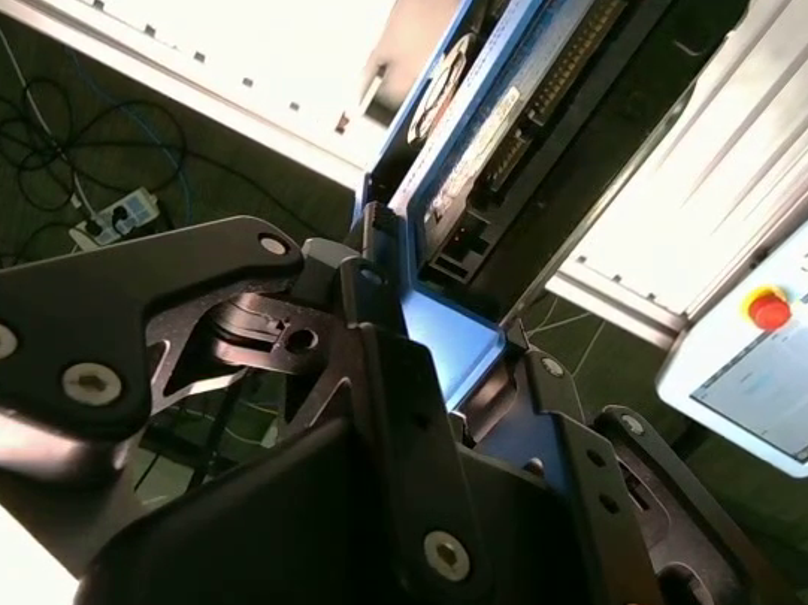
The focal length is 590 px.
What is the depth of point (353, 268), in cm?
11.8
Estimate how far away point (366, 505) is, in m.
0.07
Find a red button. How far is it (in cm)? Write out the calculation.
Location: (769, 309)
Endpoints: (756, 298), (782, 324)
Apparent size = √((782 - 756)² + (324 - 298)²) = 37 px
Physical size ≈ 3.1 cm
Distance = focal length × physical size / apparent size = 590 × 3.1 / 37 = 49.4 cm
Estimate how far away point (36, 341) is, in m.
0.07
